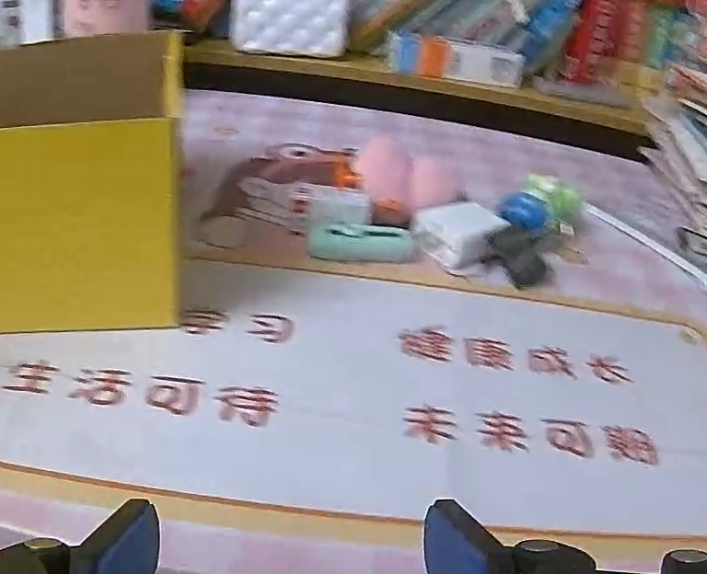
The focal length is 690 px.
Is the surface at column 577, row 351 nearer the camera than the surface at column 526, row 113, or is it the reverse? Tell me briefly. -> Should be the surface at column 577, row 351.
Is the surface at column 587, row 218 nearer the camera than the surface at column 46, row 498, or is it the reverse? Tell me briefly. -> Should be the surface at column 46, row 498.
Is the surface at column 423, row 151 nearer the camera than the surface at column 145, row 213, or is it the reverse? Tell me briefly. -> Should be the surface at column 145, row 213.
